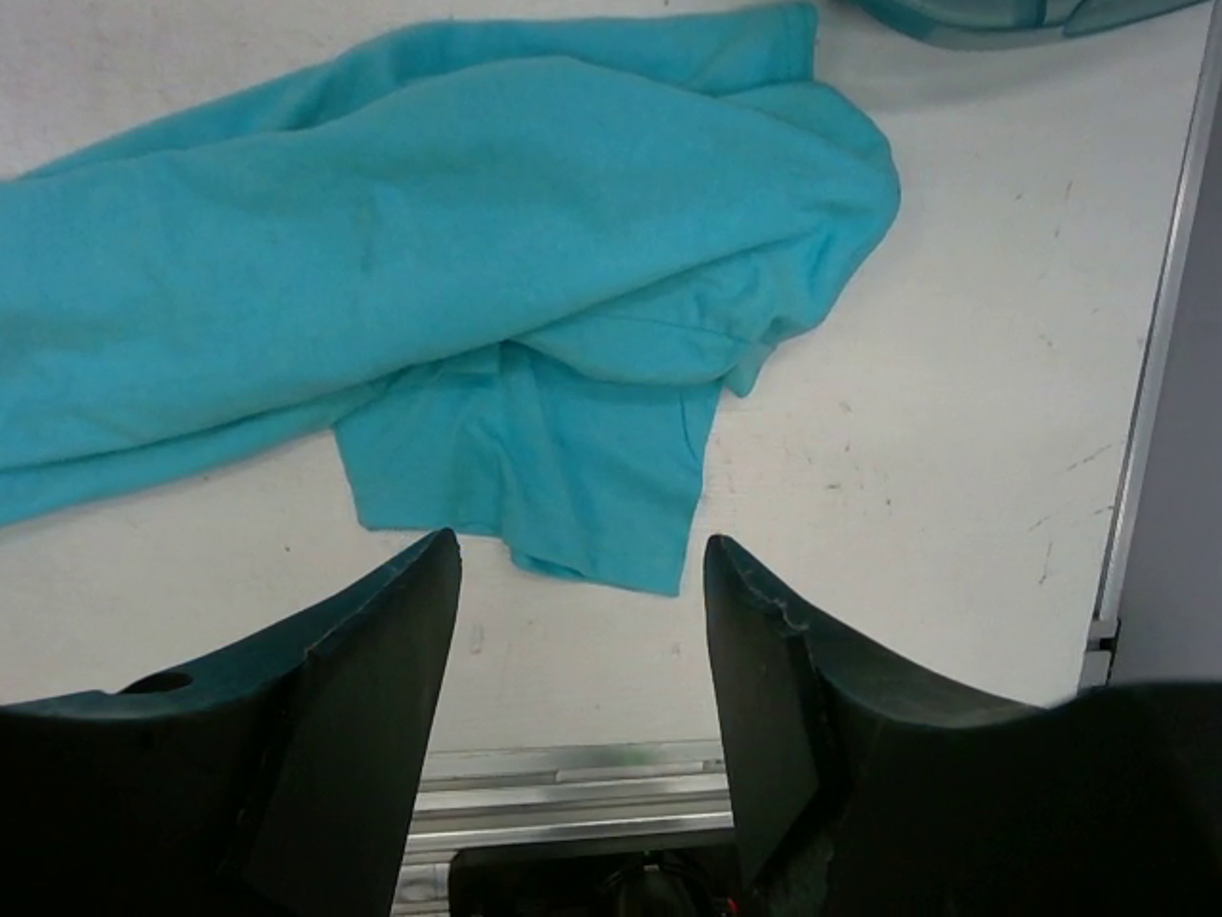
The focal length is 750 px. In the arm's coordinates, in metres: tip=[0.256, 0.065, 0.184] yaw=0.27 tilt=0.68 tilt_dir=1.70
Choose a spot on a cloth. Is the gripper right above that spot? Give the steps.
Cloth: pixel (489, 249)
Spot straight below the gripper: (549, 419)
Error right in the picture ≈ -0.023 m
Error up in the picture ≈ 0.068 m
Picture right, in the arm's axes = (cos(yaw), sin(yaw)) = (cos(0.27), sin(0.27)) = (0.964, 0.267)
Picture up, in the arm's axes = (-sin(yaw), cos(yaw)) = (-0.267, 0.964)
Move = error right × picture right + error up × picture up = -0.023 × (0.964, 0.267) + 0.068 × (-0.267, 0.964) = (-0.040, 0.059) m
Goal = tip + move = (0.256, 0.065) + (-0.040, 0.059) = (0.216, 0.124) m
Distance to move = √((-0.040)² + 0.059²) = 0.071 m
Lined up (within 0.02 m)? 0.071 ≥ 0.02, so no
